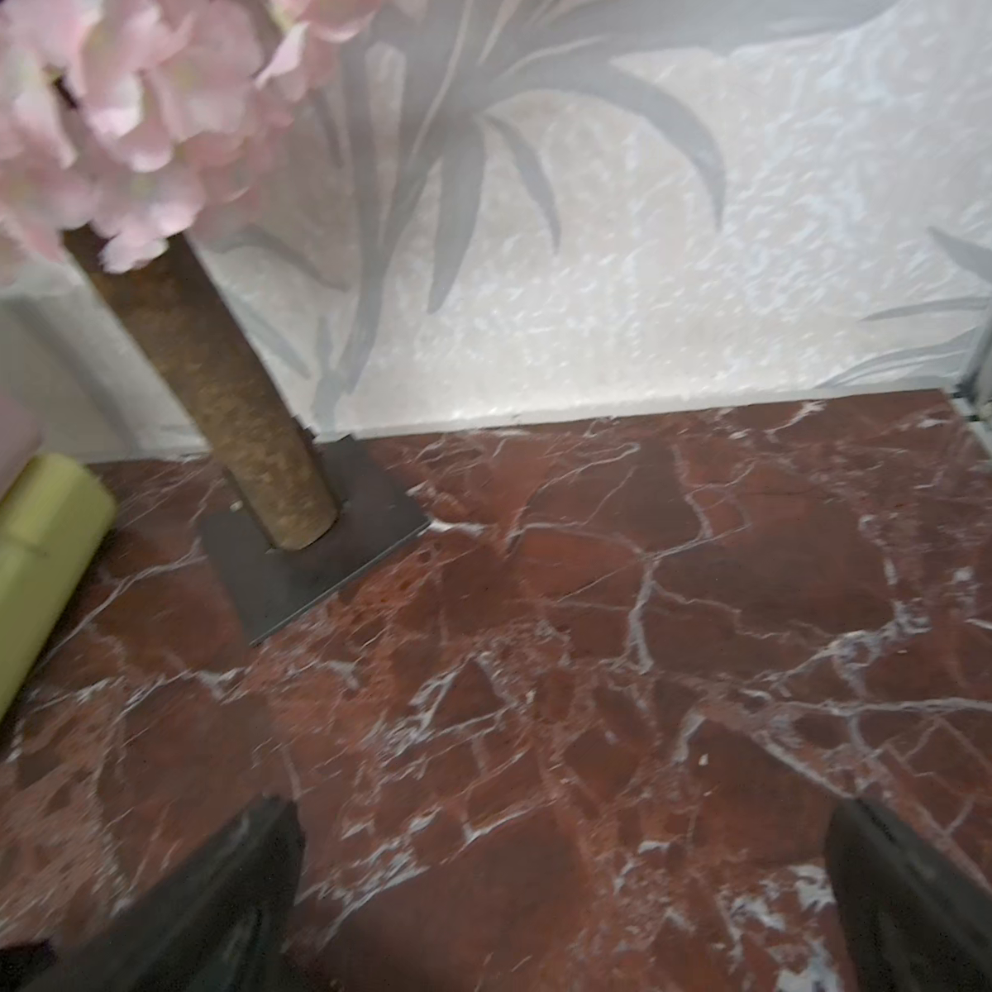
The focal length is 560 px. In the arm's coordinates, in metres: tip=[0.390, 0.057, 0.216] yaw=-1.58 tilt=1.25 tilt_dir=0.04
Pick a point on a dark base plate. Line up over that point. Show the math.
Dark base plate: at (279, 584)
Spot straight below the gripper: (627, 988)
Error right in the image ≈ -0.236 m
Error up in the image ≈ 0.212 m
Image right, in the arm's axes = (cos(yaw), sin(yaw)) = (cos(-1.58), sin(-1.58)) = (-0.009, -1.000)
Image up, in the arm's axes = (-sin(yaw), cos(yaw)) = (1.000, -0.009)
Move = error right × image right + error up × image up = -0.236 × (-0.009, -1.000) + 0.212 × (1.000, -0.009) = (0.214, 0.234) m
Target = tip + move = (0.390, 0.057) + (0.214, 0.234) = (0.604, 0.291) m
Length of the move = √(0.214² + 0.234²) = 0.317 m
Lined up before moving (within 0.02 m)? 0.317 ≥ 0.02, so no
